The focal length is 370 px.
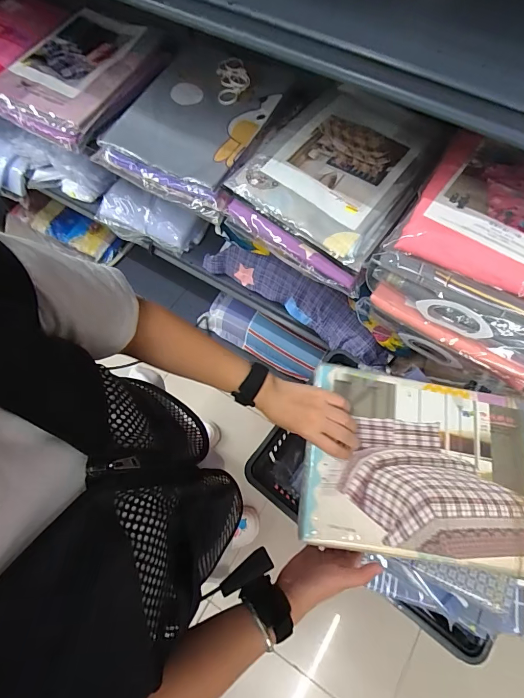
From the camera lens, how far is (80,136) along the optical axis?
82.6cm

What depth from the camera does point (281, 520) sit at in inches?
51.43

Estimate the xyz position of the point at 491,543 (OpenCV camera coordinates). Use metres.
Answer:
(0.298, 0.253, 0.479)

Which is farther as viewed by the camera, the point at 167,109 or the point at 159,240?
the point at 159,240

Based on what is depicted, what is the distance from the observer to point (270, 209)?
0.664 metres

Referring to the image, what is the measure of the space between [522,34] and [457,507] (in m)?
0.873

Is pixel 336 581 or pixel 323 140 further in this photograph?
pixel 323 140

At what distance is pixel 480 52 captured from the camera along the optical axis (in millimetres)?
716

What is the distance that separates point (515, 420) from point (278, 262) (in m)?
0.628

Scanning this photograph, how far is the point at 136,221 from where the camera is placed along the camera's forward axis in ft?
3.768

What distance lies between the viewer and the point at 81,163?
112.0 centimetres

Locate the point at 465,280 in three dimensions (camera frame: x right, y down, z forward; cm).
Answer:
(30.0, -10.1, 54.3)

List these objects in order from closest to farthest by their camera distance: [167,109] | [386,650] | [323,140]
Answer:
[323,140], [167,109], [386,650]

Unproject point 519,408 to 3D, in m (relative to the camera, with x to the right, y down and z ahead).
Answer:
(0.381, 0.089, 0.545)

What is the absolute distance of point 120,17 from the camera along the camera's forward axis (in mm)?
902

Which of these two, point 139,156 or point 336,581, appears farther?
point 139,156

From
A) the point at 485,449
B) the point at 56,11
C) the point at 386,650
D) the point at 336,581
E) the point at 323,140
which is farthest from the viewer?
the point at 386,650

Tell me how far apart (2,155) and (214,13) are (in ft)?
3.844

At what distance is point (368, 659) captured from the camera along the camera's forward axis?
1.162m

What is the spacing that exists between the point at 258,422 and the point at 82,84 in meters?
1.161

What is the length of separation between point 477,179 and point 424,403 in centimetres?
35.4

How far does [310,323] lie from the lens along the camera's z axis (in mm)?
982

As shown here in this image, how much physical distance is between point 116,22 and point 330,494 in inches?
46.37
